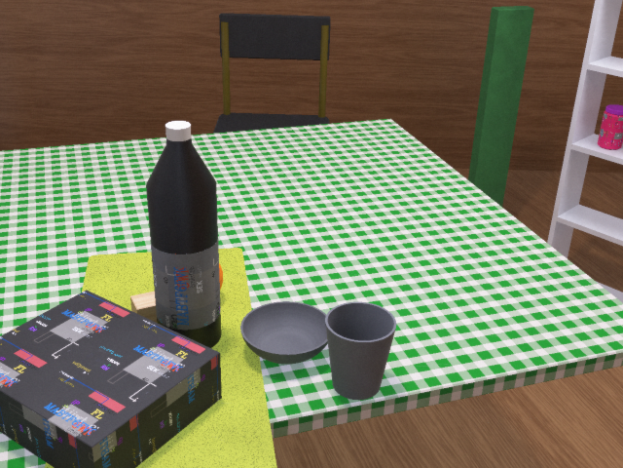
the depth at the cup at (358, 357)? 902 mm.
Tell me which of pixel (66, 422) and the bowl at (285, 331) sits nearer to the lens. Pixel (66, 422).
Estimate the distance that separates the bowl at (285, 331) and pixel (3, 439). 388 mm.
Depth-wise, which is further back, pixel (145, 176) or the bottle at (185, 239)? Pixel (145, 176).
